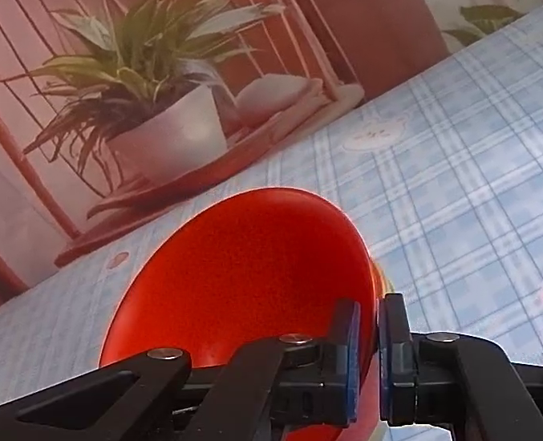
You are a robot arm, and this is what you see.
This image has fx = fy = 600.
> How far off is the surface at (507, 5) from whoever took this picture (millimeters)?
620 mm
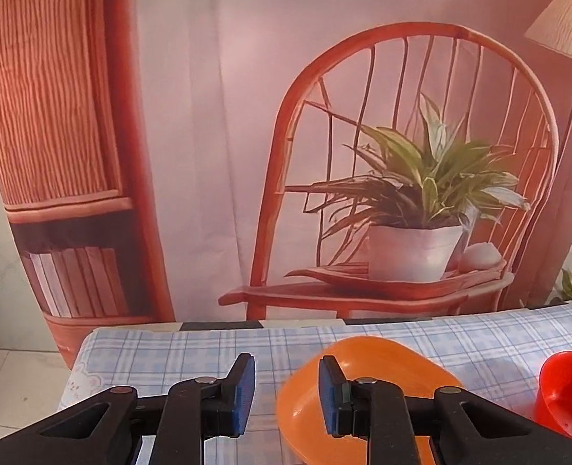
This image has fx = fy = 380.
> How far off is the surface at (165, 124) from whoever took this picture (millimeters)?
370 mm
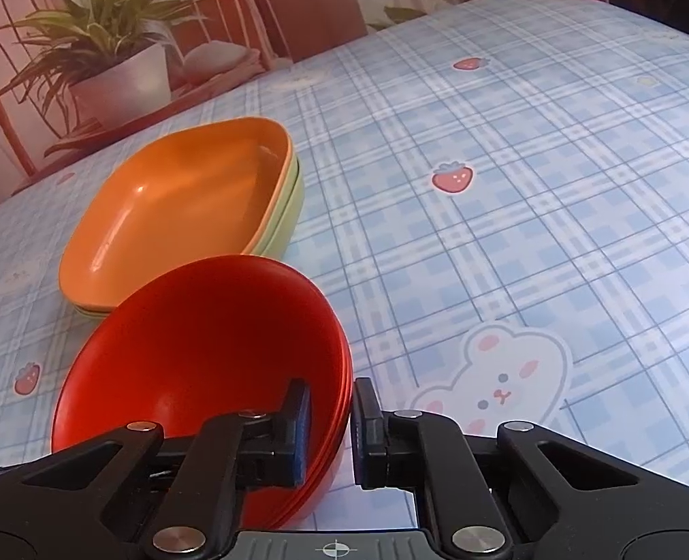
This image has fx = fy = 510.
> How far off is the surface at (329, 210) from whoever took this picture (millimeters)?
305 mm
